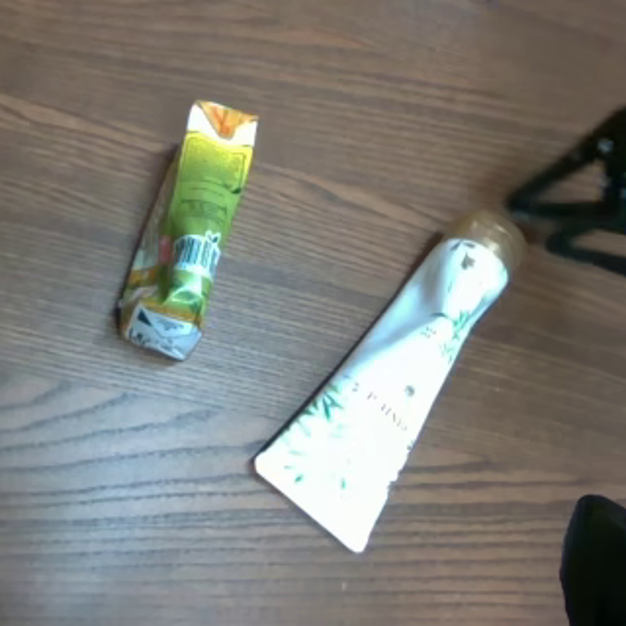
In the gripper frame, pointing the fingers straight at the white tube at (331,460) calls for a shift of 6.2 cm right and 15.9 cm down.
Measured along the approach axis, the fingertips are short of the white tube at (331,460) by 20.8 cm.
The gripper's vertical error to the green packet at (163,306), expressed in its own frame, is 6.4 cm down.
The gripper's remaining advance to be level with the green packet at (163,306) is 20.7 cm.
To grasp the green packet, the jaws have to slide left.
